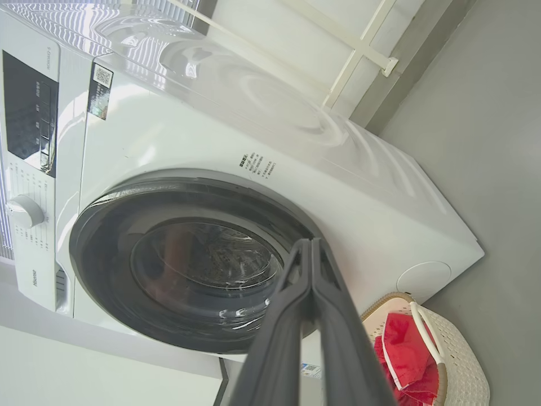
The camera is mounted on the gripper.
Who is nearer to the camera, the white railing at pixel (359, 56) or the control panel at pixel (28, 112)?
The control panel
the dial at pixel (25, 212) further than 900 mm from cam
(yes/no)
No
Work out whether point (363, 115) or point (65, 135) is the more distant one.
Point (363, 115)
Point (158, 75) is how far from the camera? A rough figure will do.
Approximately 405 mm
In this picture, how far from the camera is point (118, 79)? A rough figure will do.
Approximately 368 mm
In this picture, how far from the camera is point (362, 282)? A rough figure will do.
Approximately 524 mm
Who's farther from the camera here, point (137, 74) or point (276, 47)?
Point (276, 47)
